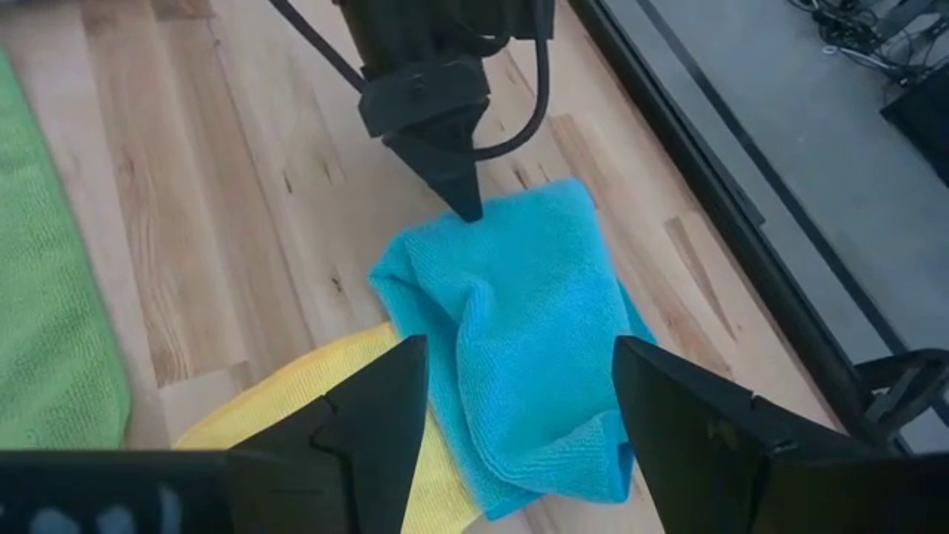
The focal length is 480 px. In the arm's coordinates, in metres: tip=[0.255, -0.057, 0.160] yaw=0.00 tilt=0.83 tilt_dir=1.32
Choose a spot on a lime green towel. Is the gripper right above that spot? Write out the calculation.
Lime green towel: pixel (64, 386)
Going straight down, the gripper lands at: (413, 435)
Error right in the picture ≈ -0.173 m
Error up in the picture ≈ 0.017 m
Picture right, in the arm's axes = (cos(yaw), sin(yaw)) = (cos(0.00), sin(0.00)) = (1.000, 0.000)
Picture up, in the arm's axes = (-sin(yaw), cos(yaw)) = (0.000, 1.000)
Move = error right × picture right + error up × picture up = -0.173 × (1.000, 0.000) + 0.017 × (0.000, 1.000) = (-0.173, 0.017) m
New position = tip + move = (0.255, -0.057) + (-0.173, 0.017) = (0.082, -0.040) m
Length of the move = √((-0.173)² + 0.017²) = 0.174 m
Lined up (within 0.02 m)? 0.174 ≥ 0.02, so no
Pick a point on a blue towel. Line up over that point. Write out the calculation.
Blue towel: pixel (498, 284)
Going straight down, the gripper lands at: (413, 435)
Error right in the picture ≈ 0.041 m
Error up in the picture ≈ 0.083 m
Picture right, in the arm's axes = (cos(yaw), sin(yaw)) = (cos(0.00), sin(0.00)) = (1.000, 0.000)
Picture up, in the arm's axes = (-sin(yaw), cos(yaw)) = (0.000, 1.000)
Move = error right × picture right + error up × picture up = 0.041 × (1.000, 0.000) + 0.083 × (0.000, 1.000) = (0.041, 0.083) m
New position = tip + move = (0.255, -0.057) + (0.041, 0.083) = (0.296, 0.026) m
Length of the move = √(0.041² + 0.083²) = 0.093 m
Lined up before the move (within 0.02 m)? 0.093 ≥ 0.02, so no
